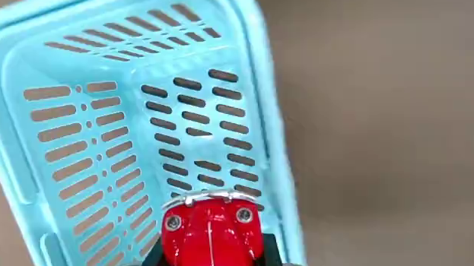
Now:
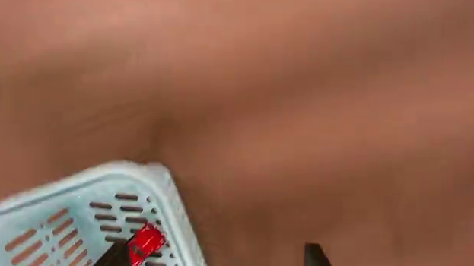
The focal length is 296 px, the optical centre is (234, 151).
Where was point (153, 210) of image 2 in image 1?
[220, 107]
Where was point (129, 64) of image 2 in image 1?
out of view
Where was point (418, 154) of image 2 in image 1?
out of view
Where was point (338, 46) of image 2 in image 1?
out of view
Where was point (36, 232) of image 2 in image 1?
[70, 93]
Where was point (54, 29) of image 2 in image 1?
out of view
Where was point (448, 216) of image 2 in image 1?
out of view
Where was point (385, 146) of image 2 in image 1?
out of view
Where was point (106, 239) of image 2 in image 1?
[155, 135]
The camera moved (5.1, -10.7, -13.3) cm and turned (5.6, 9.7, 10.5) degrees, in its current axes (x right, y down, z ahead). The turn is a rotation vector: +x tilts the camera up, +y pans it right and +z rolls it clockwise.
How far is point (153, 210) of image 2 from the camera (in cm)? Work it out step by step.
Match in image 1: (220, 107)
Lens distortion: small
With the camera's turn undone = (220, 107) rotated by (-5.6, -9.7, -10.5) degrees = (164, 143)
Parallax in y = 143 − 210 = -67 px
Pixels from centre = 143 − 151 = -8 px
Depth = (focal length × move down − pixels from centre × move ahead) / parallax = (296 × (-10.7) − (-8) × (-13.3)) / (-67) = (-3167.2 − 106.4) / (-67) = -3273.6 / (-67) = 48.9 cm
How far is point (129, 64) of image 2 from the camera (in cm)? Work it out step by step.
Match in image 1: out of view, so can't triangulate
Depth ≈ 45.5 cm
